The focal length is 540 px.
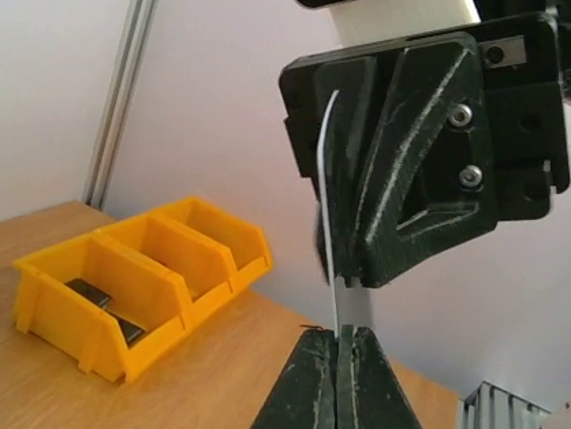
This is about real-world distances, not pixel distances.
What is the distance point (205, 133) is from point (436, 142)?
754 millimetres

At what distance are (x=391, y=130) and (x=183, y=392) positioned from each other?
54.5 centimetres

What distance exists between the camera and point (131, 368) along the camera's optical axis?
23.00 inches

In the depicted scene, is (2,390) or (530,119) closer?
(530,119)

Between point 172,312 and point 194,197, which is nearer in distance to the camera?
point 172,312

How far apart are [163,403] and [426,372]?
436 mm

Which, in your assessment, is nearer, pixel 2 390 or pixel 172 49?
pixel 2 390

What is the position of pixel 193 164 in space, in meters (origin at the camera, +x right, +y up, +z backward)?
(-0.153, 0.086, -0.915)

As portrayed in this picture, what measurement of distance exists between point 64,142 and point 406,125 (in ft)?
2.696

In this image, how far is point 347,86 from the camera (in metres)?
0.168

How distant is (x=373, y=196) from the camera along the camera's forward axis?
0.133 m

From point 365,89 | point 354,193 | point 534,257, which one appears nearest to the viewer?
point 354,193

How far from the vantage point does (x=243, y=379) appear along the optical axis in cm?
67.2

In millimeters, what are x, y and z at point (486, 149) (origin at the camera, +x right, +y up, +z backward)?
(65, 21, -167)

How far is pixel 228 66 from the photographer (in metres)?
0.847

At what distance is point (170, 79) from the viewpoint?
2.912ft

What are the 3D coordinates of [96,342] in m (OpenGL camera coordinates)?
(-0.195, -0.131, -0.586)

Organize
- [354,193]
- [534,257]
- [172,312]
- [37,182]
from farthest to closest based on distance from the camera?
1. [37,182]
2. [534,257]
3. [172,312]
4. [354,193]

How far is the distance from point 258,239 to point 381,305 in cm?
22.3

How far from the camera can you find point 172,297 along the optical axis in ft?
2.208

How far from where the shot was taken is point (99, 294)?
70.5 centimetres

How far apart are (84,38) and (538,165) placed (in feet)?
2.532

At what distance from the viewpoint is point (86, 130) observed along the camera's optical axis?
90.2 centimetres
